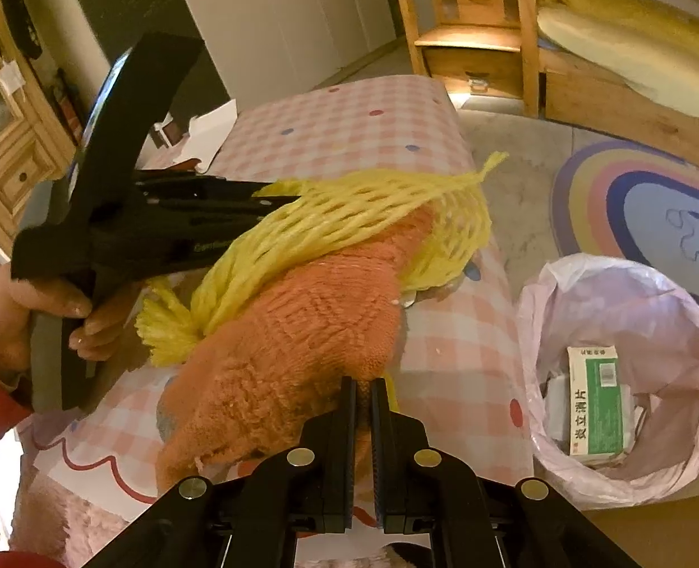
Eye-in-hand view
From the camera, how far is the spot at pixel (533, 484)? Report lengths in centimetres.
approximately 6.0 cm
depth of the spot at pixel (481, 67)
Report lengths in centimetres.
approximately 111.9 cm
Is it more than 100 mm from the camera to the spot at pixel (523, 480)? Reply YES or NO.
NO
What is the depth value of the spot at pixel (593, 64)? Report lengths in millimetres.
approximately 737 mm
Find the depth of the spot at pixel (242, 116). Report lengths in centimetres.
approximately 45.0 cm
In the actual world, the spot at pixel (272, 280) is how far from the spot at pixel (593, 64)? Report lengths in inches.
approximately 48.9 in
